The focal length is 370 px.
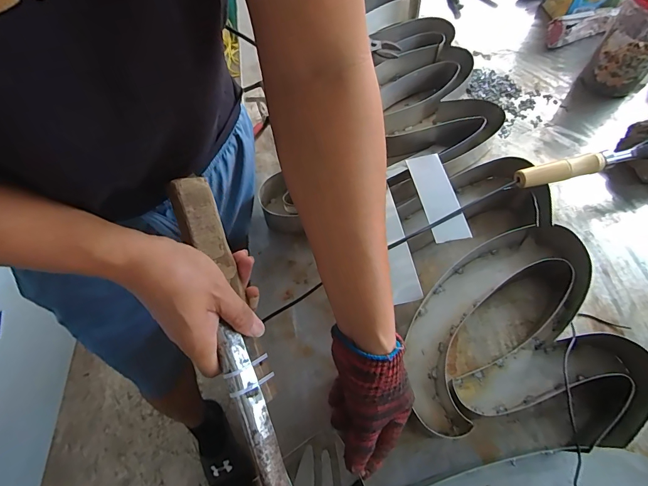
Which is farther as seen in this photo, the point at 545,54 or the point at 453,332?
the point at 545,54

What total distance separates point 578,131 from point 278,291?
24.00 inches

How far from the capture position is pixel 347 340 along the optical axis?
1.139 feet

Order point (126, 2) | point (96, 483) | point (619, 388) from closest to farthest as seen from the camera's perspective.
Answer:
point (126, 2)
point (619, 388)
point (96, 483)

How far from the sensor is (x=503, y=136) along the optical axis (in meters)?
0.651

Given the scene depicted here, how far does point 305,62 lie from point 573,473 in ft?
1.609

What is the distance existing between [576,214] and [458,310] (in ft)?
0.890

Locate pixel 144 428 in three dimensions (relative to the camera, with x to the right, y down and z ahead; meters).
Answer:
(-0.540, 0.559, 1.132)

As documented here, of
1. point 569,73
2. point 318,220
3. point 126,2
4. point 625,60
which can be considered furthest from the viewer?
point 569,73

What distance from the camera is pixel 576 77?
0.721 metres

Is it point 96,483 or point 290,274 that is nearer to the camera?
point 290,274

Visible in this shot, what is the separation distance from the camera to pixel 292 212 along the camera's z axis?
553mm

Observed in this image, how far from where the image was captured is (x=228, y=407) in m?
1.138

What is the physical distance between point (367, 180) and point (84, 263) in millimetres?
223

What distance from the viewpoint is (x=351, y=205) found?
0.300 meters

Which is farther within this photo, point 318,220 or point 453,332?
point 453,332

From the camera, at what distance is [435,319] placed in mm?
489

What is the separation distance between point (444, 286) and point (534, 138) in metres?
0.353

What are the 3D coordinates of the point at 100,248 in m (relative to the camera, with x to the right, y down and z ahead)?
(-0.167, 0.004, 0.280)

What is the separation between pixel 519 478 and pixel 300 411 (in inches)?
9.92

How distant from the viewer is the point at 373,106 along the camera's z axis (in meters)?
0.281

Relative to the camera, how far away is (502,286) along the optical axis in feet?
1.683

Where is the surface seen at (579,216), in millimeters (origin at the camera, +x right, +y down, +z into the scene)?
(405, -43, 570)
